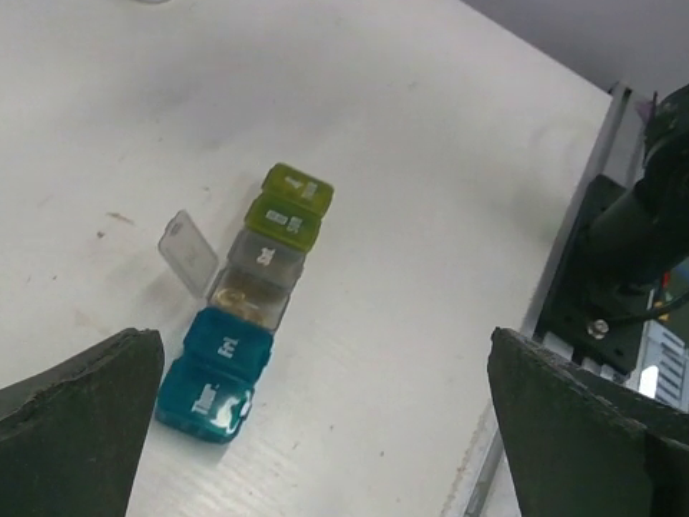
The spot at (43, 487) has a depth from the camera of 3.4in.
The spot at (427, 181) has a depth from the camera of 16.7in.
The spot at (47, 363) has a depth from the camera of 9.9in.
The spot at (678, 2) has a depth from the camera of 23.1in.
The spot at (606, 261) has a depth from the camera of 16.1in.
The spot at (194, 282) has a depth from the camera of 10.7in.
